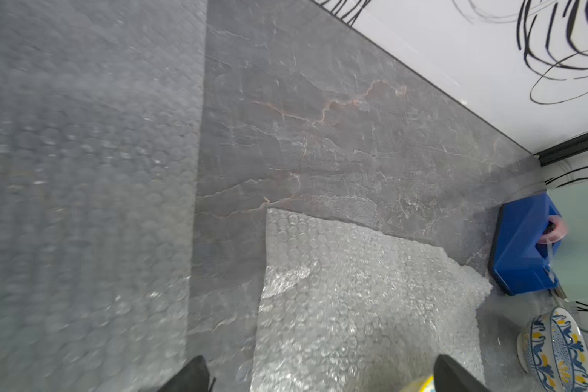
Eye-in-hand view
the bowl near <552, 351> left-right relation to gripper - right
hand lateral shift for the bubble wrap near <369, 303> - right by 0.05 m
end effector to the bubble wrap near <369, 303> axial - 0.13 m
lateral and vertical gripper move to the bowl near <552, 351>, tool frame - right by 0.29 m; down by 0.20 m
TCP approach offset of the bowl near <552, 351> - 0.15 m
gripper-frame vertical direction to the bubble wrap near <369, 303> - down
